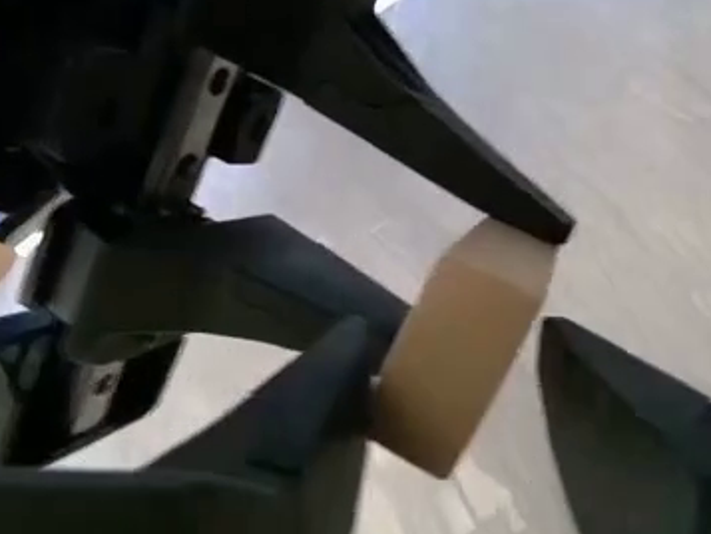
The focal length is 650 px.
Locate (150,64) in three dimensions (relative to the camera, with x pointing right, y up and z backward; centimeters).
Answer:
(-4.0, 3.9, -12.5)

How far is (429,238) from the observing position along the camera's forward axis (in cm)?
31.9

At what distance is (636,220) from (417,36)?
210mm

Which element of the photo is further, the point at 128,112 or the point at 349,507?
the point at 128,112

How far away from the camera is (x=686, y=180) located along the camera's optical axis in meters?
0.257

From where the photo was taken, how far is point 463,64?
371 millimetres

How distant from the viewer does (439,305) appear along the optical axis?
0.327 ft

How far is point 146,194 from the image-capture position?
136mm

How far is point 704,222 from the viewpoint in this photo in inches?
9.63

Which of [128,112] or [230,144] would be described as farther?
[230,144]

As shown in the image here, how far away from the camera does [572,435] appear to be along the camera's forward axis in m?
0.088

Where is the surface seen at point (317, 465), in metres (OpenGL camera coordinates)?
(-0.004, -0.021, -0.068)

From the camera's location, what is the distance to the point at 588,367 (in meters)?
0.082

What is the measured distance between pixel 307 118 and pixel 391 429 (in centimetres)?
35.4

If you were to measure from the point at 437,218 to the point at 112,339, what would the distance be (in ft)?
0.691

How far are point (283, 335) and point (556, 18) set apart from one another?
0.292 metres

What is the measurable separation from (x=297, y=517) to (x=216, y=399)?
0.973 ft

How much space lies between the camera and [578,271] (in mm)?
265

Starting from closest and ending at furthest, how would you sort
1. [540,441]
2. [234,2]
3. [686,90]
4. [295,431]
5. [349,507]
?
[295,431], [349,507], [234,2], [540,441], [686,90]

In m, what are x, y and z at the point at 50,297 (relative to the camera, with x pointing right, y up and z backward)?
(-0.063, -0.006, -0.135)

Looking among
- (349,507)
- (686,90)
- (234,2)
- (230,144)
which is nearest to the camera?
(349,507)

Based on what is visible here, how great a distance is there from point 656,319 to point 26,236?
0.535 meters

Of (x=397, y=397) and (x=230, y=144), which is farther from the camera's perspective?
(x=230, y=144)
